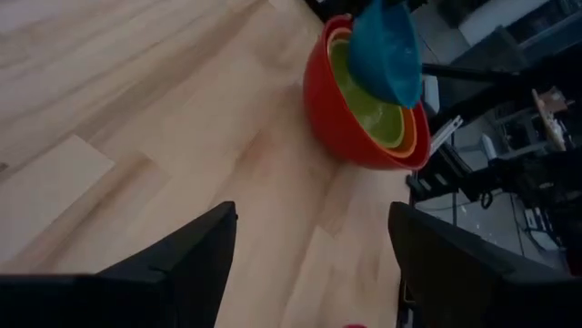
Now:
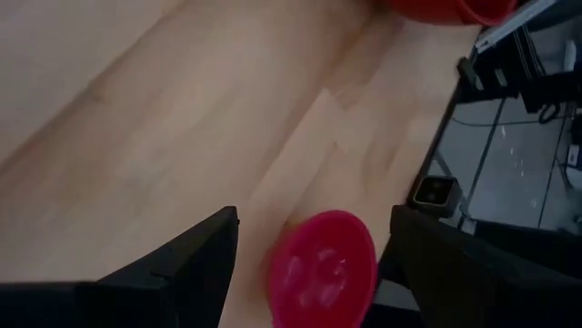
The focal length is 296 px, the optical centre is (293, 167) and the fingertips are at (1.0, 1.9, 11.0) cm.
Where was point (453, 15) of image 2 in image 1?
[391, 167]
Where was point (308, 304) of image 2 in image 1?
out of view
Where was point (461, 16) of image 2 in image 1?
[394, 165]
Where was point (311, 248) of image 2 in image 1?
out of view
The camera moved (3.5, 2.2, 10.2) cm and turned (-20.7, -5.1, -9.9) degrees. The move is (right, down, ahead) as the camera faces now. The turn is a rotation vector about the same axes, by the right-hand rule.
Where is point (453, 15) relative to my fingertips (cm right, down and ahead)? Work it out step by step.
In image 1: (391, 167)
Lens distortion: small
With the camera's turn undone = (391, 167) rotated by (20.7, 5.1, 9.9) degrees = (436, 75)
Parallax in y = 75 - 15 = 60 px
Pixels from centre = 75 - 167 = -92 px
Depth = (focal length * move down - pixels from centre * move ahead) / parallax = (296 * 2.2 - (-92) * 10.2) / 60 = (651.2 - (-938.4)) / 60 = 1589.6 / 60 = 26.5 cm
Right of the camera: about 14.5 cm
Down from the camera: about -13.7 cm
Offset = (right, down, depth) - fingertips = (14.5, -13.7, 26.5) - (1.0, 1.9, 11.0) = (13.5, -15.6, 15.5) cm
Would the fingertips close on that exact spot? no
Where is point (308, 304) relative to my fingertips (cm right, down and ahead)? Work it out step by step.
In image 1: out of view, so can't triangulate
Depth by eye: about 27.4 cm
Right of the camera = (x - centre x) * depth / focal length = (308 - 293) * 27.4 / 296 = 1.4 cm
Down from the camera = (y - centre y) * depth / focal length = (304 - 167) * 27.4 / 296 = 12.7 cm
Offset = (right, down, depth) - fingertips = (1.4, 12.7, 27.4) - (1.0, 1.9, 11.0) = (0.4, 10.8, 16.4) cm
Would the fingertips close on that exact spot? no
